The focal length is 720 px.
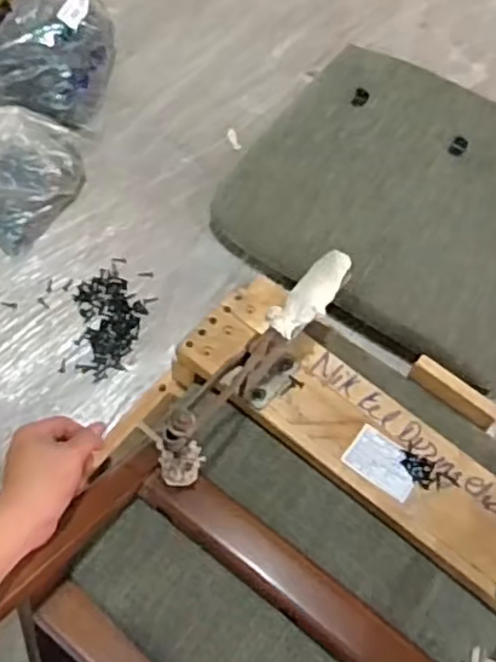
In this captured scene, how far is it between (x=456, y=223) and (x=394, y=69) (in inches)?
10.01

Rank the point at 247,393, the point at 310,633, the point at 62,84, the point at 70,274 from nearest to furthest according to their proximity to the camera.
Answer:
the point at 310,633 < the point at 247,393 < the point at 70,274 < the point at 62,84

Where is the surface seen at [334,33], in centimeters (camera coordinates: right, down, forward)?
(13.1, -45.2, 110.7)

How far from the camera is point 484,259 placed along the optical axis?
2.861 ft

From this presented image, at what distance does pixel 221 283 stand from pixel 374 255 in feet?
0.611

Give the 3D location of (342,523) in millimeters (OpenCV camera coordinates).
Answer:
(91, 186, 690)

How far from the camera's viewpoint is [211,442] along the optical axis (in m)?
0.723

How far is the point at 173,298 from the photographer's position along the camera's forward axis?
0.874 meters

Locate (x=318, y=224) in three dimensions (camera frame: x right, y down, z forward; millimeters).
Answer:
(84, -127, 866)

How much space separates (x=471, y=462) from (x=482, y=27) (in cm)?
74.2

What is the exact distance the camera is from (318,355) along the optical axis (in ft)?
2.446

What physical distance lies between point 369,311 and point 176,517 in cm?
30.9

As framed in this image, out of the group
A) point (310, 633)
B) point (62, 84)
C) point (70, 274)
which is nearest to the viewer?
point (310, 633)

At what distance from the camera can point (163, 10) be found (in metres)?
1.093

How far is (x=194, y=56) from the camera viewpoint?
1.052 m

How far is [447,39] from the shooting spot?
1.113 m

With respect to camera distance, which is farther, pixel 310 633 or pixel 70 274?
pixel 70 274

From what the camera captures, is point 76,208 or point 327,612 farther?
point 76,208

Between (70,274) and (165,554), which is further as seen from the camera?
(70,274)

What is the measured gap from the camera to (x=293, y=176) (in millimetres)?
900

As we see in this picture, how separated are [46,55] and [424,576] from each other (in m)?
0.792

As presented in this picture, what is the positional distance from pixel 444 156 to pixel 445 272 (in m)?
0.185

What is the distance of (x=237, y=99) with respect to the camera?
1025 mm
